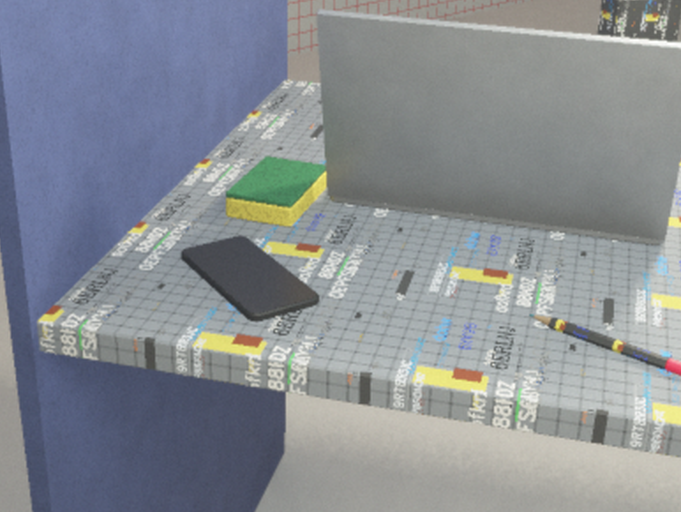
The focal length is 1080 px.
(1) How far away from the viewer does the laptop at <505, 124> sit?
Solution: Roughly 103.4 centimetres.
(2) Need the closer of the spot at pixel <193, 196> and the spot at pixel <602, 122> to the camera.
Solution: The spot at pixel <602, 122>.
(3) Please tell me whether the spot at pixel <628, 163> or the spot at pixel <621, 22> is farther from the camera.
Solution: The spot at pixel <621, 22>.
